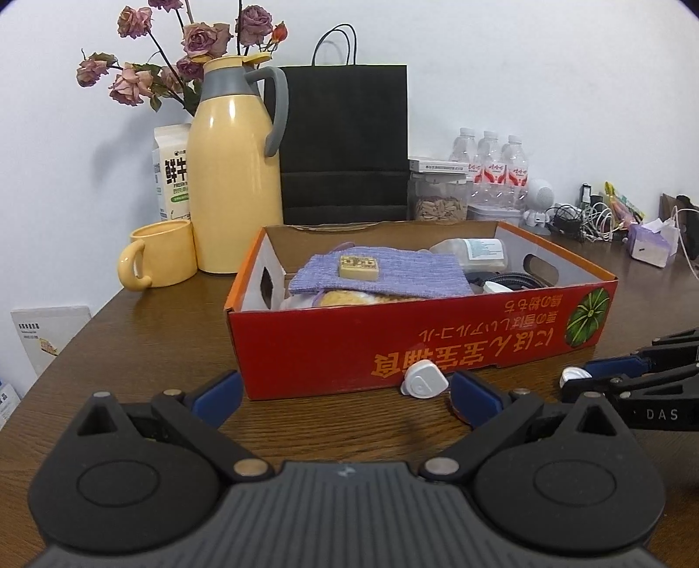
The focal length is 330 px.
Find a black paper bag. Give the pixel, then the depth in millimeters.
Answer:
(345, 139), 527 millimeters

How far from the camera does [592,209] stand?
0.669 metres

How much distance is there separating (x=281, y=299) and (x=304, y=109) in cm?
36.1

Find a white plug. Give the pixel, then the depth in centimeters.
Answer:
[425, 380], 20.8 centimeters

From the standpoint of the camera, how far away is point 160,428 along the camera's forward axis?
3.14 inches

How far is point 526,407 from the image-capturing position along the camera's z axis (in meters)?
0.080

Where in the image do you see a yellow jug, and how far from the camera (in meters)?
[238,174], 0.393 meters

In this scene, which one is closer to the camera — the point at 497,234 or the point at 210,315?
the point at 210,315

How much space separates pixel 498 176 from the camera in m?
0.635

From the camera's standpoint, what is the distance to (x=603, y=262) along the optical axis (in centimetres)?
50.2

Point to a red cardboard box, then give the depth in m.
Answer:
[437,341], 0.211 m

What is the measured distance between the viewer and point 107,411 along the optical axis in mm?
71

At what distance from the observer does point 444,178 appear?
0.535 meters

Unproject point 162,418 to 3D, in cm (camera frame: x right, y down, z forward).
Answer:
(-5.2, 3.5, 7.6)

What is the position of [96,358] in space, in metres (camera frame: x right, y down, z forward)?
(-0.248, 0.066, 0.248)

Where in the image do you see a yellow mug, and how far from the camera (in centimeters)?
(160, 253), 38.8 centimeters

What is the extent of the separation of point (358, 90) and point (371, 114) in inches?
1.97

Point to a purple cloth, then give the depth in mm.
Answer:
(421,275), 281 mm

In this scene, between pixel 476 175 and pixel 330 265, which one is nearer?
pixel 330 265

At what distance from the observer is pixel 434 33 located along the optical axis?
534 mm

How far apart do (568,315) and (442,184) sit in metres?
0.385

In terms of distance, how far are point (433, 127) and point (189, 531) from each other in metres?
0.744

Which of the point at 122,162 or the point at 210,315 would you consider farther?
the point at 122,162
